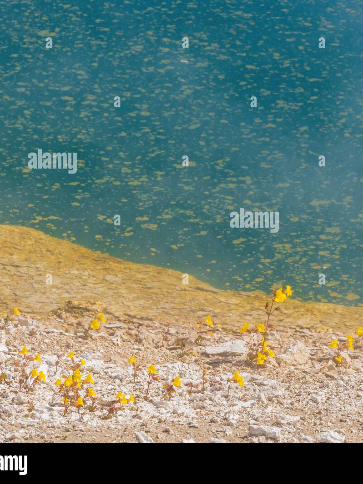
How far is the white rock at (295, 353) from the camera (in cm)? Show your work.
Opposite edges: (276, 356), (310, 356)
Actual span ≈ 21.7 cm
Apparent span = 310 - 276 = 34 px
Focal length ≈ 730 px
Distance from the camera = focal length * actual span / apparent span = 730 * 21.7 / 34 = 465.9 cm
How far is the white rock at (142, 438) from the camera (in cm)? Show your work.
Opposite edges: (134, 432), (153, 442)
Actual span ≈ 10.4 cm
Apparent span = sqrt((153 - 134)^2 + (442 - 432)^2) = 21 px
Distance from the camera = focal length * actual span / apparent span = 730 * 10.4 / 21 = 361.5 cm
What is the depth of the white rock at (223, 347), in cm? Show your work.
Opposite edges: (203, 350), (248, 348)
Actual span ≈ 28.6 cm
Apparent span = sqrt((248 - 203)^2 + (350 - 348)^2) = 45 px
Distance from the camera = focal length * actual span / apparent span = 730 * 28.6 / 45 = 464.0 cm
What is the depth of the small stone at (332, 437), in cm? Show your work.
Opposite edges: (317, 437), (344, 437)
Actual span ≈ 13.3 cm
Apparent span = 344 - 317 = 27 px
Distance from the camera = focal length * actual span / apparent span = 730 * 13.3 / 27 = 359.6 cm
